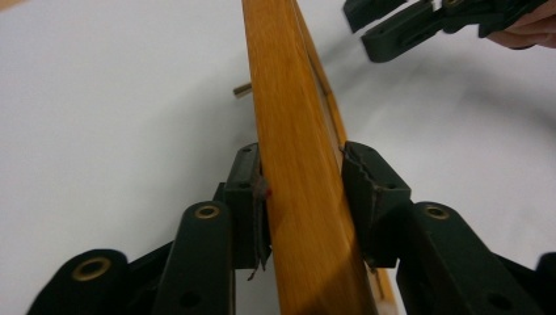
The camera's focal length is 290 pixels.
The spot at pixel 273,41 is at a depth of 4.4 inches.
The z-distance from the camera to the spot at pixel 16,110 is 8.3 inches.
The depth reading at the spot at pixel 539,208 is 8.4 inches.
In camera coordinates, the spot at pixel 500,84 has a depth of 11.0 inches.
